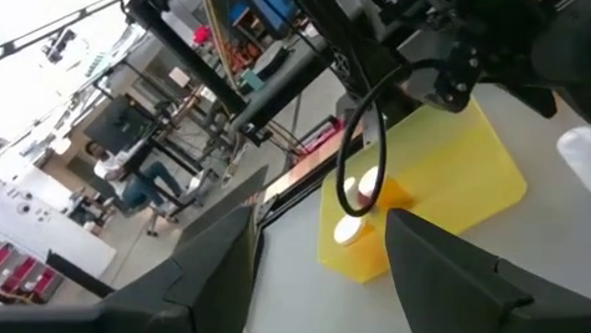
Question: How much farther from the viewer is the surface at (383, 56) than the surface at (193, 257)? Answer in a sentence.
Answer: The distance from the camera to the surface at (383, 56) exceeds that to the surface at (193, 257) by 537mm.

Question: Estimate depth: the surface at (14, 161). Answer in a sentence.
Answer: The camera is separated from the surface at (14, 161) by 4633mm.

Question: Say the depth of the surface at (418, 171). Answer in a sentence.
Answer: Seen from the camera, the surface at (418, 171) lies at a depth of 584mm.

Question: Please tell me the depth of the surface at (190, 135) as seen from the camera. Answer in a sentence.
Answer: The camera sees the surface at (190, 135) at a depth of 4670mm.

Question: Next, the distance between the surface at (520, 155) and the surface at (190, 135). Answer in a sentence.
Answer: The distance separating the surface at (520, 155) and the surface at (190, 135) is roughly 4475mm.

